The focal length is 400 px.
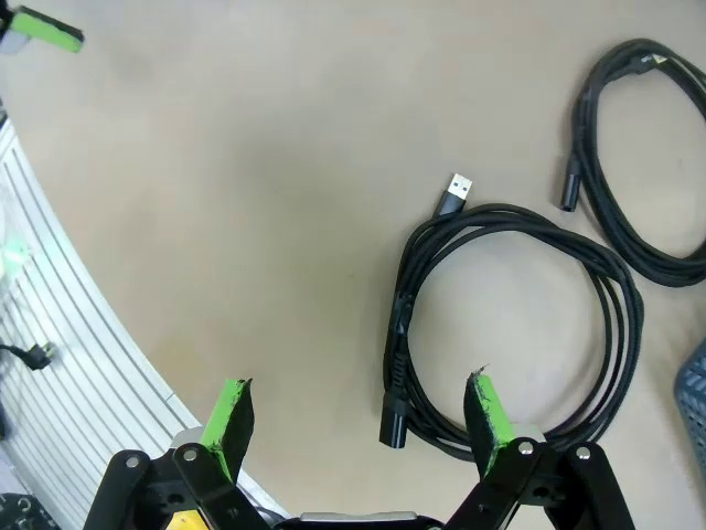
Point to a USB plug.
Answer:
(456, 197)

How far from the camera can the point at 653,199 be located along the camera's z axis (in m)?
0.215

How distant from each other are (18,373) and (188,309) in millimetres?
497

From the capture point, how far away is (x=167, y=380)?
0.876 feet

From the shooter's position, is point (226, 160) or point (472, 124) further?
point (226, 160)

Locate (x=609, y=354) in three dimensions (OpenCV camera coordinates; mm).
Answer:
(168, 53, 220)

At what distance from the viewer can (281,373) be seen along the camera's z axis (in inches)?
10.05

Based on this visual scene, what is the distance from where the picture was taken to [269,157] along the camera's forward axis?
0.246 meters

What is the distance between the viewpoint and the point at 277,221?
248mm

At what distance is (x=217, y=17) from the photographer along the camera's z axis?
244 mm

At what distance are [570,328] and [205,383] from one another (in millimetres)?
250

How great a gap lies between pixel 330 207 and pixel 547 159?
141mm

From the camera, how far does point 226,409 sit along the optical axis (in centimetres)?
11.5

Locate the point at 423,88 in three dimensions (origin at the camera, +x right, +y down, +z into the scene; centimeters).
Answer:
(4.5, -11.6, 23.1)

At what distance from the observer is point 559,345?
9.10 inches

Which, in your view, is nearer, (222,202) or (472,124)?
(472,124)

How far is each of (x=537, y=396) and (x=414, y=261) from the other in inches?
4.89

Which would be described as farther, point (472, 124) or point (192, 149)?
point (192, 149)
